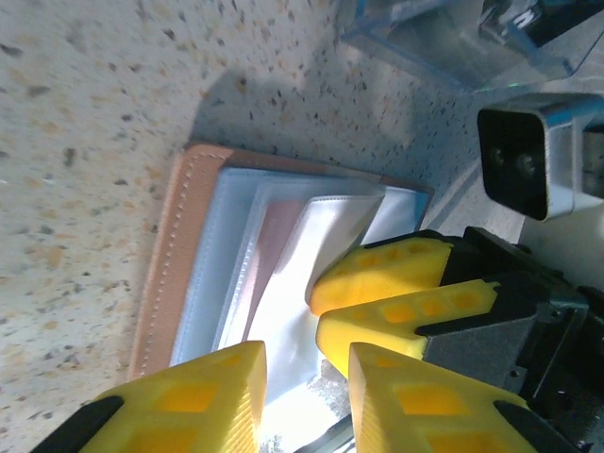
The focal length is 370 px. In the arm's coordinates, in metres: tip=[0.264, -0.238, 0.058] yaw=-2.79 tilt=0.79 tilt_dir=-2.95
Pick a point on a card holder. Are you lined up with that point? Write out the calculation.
Card holder: pixel (175, 274)
Spot straight below the gripper: (217, 283)
Error right in the picture ~ -0.011 m
Error up in the picture ~ 0.008 m
Picture right, in the arm's axes = (cos(yaw), sin(yaw)) = (cos(-2.79), sin(-2.79)) = (-0.939, -0.344)
Picture up, in the arm's axes = (-sin(yaw), cos(yaw)) = (0.344, -0.939)
Move = error right * picture right + error up * picture up = -0.011 * (-0.939, -0.344) + 0.008 * (0.344, -0.939) = (0.013, -0.004) m
New position = tip + move = (0.264, -0.238) + (0.013, -0.004) = (0.277, -0.242) m
Length of the move = sqrt(0.013**2 + (-0.004)**2) = 0.014 m
Lined up (within 0.02 m)? 0.014 < 0.02, so yes
